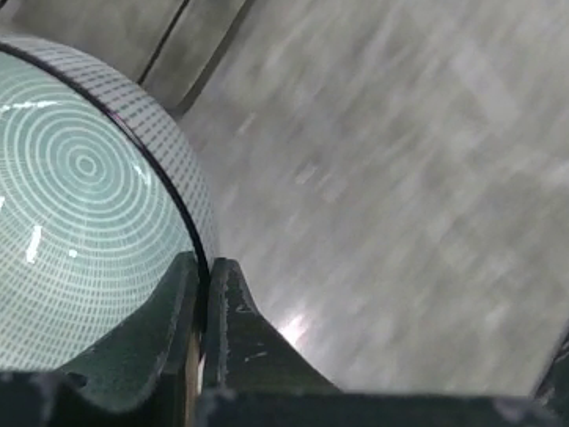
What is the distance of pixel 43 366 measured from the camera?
17.6 centimetres

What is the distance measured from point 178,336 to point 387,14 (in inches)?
13.83

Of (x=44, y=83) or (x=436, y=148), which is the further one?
(x=436, y=148)

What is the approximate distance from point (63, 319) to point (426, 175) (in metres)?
0.283

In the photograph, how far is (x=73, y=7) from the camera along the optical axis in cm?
36.4

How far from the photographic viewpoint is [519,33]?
41.9 cm

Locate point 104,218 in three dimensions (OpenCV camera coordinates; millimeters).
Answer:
(-54, 2, 181)

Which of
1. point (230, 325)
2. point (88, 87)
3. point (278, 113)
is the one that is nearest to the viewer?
point (230, 325)

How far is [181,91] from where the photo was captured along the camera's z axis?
1.240 ft

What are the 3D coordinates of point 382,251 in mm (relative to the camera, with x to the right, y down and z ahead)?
(63, 25, 404)

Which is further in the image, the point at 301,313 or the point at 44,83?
the point at 301,313

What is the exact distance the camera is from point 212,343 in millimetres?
94

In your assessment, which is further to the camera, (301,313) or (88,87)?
(301,313)

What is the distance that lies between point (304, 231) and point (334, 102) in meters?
0.085

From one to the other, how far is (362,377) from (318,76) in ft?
0.642

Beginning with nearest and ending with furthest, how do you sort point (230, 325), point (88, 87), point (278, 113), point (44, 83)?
1. point (230, 325)
2. point (88, 87)
3. point (44, 83)
4. point (278, 113)

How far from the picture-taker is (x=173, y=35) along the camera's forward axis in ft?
1.233

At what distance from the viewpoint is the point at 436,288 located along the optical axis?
41.2 centimetres

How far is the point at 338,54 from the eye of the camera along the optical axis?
0.396 m

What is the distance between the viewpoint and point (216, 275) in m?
0.128

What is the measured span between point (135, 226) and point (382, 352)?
267 millimetres

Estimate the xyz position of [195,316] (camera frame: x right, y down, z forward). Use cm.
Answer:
(-1.6, 1.8, 10.9)

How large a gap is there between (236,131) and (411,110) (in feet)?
0.378
